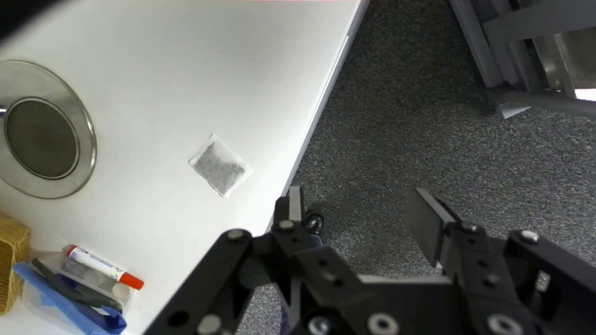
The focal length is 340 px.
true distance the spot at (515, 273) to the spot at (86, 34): 0.55m
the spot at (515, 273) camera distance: 0.12m
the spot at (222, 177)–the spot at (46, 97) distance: 0.29m
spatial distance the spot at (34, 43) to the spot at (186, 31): 0.23m
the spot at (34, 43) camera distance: 0.48m
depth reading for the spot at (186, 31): 0.45m
